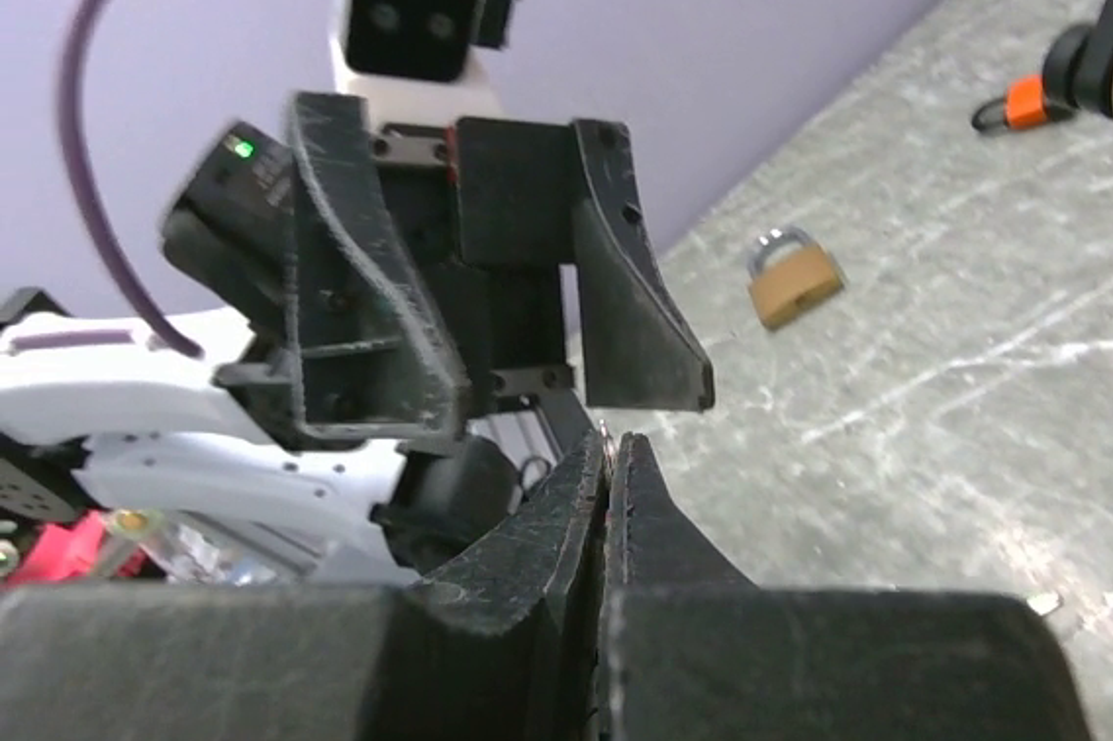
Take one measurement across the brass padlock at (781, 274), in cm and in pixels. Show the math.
Physical size ≈ 6.4 cm
Opposite edges: (750, 294), (822, 249)
Apparent size = √((822 - 750)² + (294 - 249)²) = 85 px
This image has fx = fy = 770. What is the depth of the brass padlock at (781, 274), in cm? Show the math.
Depth = focal length × physical size / apparent size = 770 × 6.4 / 85 = 58.0 cm
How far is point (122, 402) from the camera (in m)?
0.395
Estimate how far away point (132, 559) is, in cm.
116.9
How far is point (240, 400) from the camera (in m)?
0.365
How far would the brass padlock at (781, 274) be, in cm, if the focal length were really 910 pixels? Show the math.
Depth = focal length × physical size / apparent size = 910 × 6.4 / 85 = 68.5 cm
